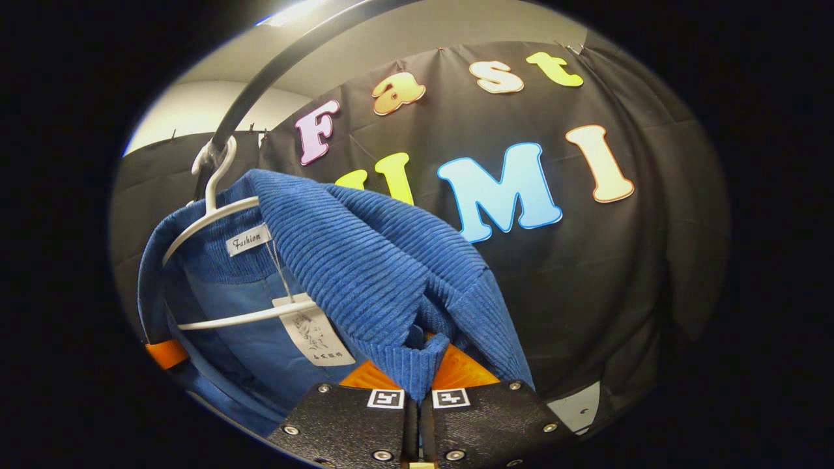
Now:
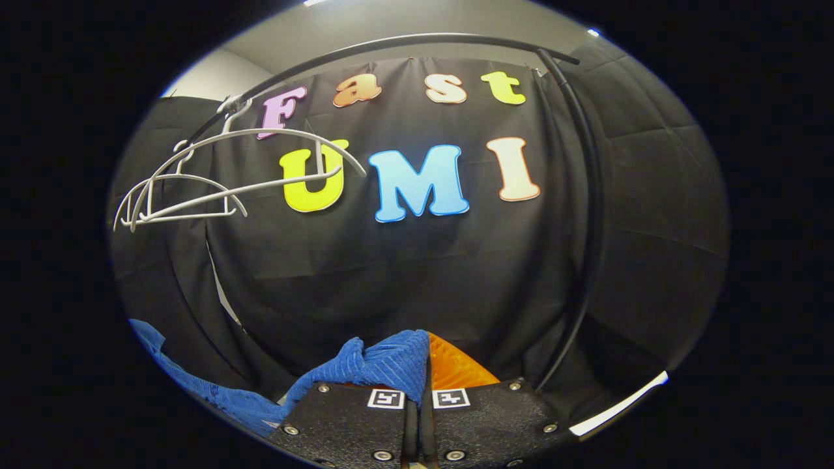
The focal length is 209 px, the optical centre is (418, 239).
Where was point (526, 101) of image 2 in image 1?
[584, 81]
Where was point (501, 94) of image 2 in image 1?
[556, 76]
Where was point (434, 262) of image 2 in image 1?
[530, 283]
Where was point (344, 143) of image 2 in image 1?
[403, 157]
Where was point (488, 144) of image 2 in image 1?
[568, 137]
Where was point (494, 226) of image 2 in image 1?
[591, 233]
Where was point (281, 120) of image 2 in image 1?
[322, 140]
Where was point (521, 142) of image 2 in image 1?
[601, 130]
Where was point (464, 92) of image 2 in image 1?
[518, 78]
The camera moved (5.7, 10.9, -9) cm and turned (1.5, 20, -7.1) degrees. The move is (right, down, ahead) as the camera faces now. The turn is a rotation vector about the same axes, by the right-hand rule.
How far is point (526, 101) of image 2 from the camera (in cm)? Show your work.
In image 1: (584, 81)
Lens distortion: too large to triangulate
Depth ≈ 65.7 cm
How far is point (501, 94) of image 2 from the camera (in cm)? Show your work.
In image 1: (556, 76)
Lens distortion: too large to triangulate
Depth ≈ 66.7 cm
